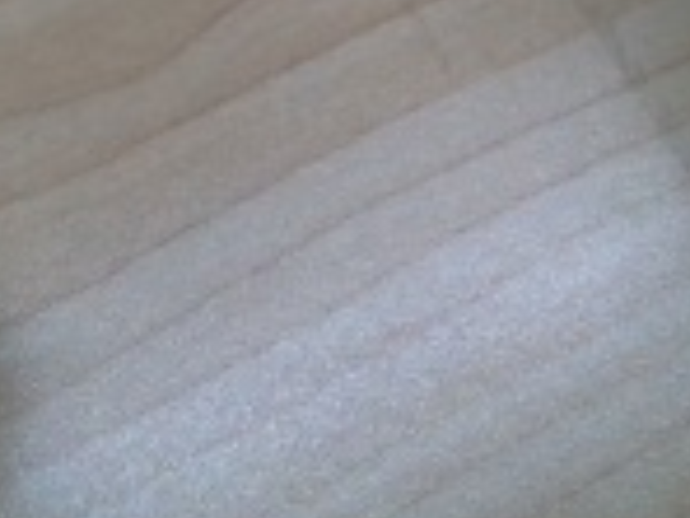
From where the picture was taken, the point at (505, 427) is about 9.9 cm away.
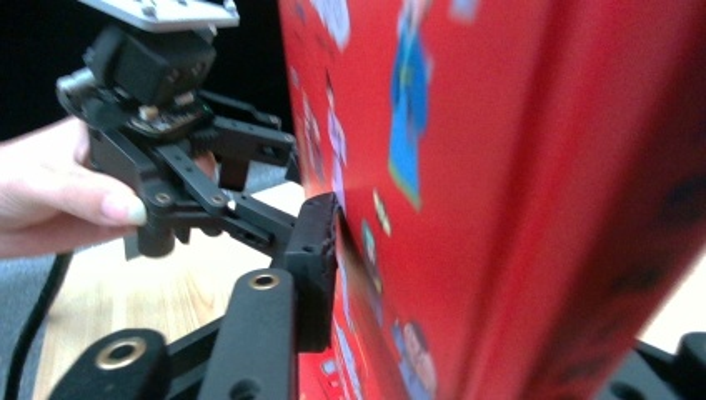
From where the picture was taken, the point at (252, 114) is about 22.7 cm away.
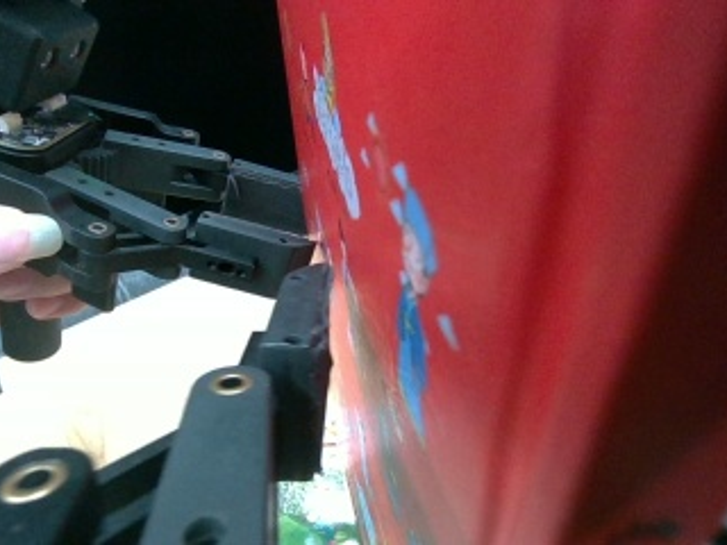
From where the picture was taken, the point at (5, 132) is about 15.6 cm away.
